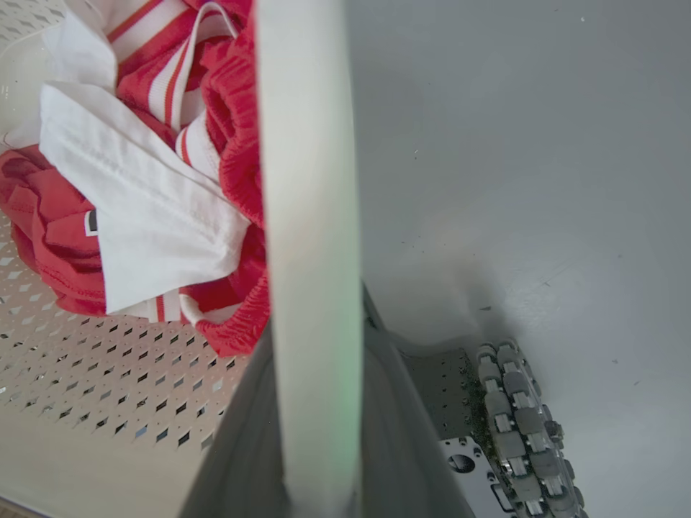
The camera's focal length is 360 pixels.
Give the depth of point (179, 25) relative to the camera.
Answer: ~18.5 cm
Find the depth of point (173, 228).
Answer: ~18.3 cm
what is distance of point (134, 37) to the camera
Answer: ~18.5 cm
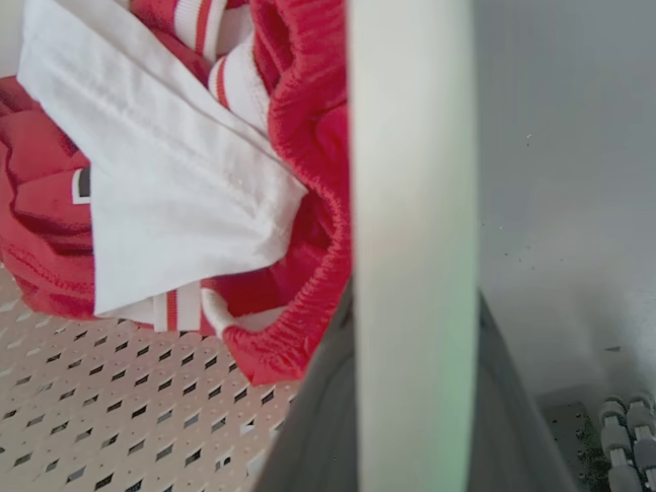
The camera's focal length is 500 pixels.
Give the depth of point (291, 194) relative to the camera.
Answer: ~17.4 cm
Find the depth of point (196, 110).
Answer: ~17.4 cm
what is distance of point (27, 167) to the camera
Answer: ~22.9 cm
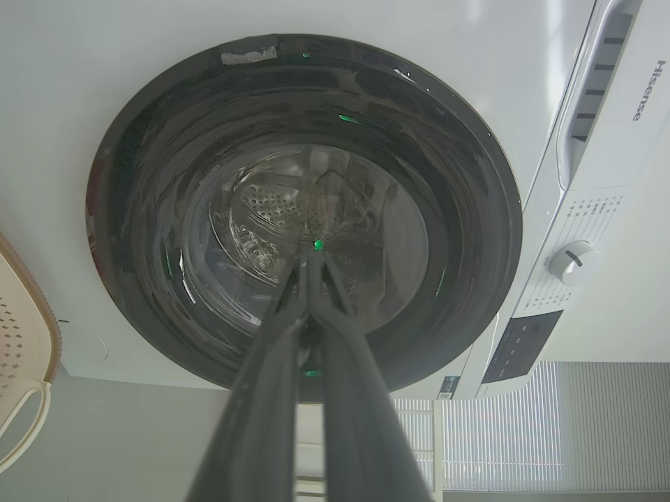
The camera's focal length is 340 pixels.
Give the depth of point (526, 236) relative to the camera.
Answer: ~42.5 cm
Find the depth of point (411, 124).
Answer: ~32.5 cm
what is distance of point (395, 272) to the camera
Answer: ~46.9 cm
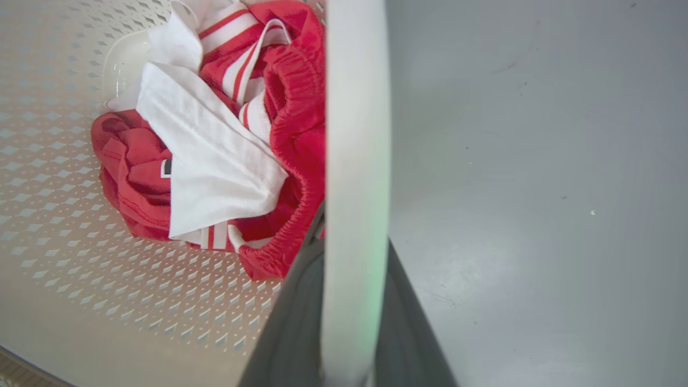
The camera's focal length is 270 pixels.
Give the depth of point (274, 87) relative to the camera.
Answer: ~15.3 cm
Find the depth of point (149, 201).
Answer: ~19.6 cm
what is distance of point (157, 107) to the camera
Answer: ~16.8 cm
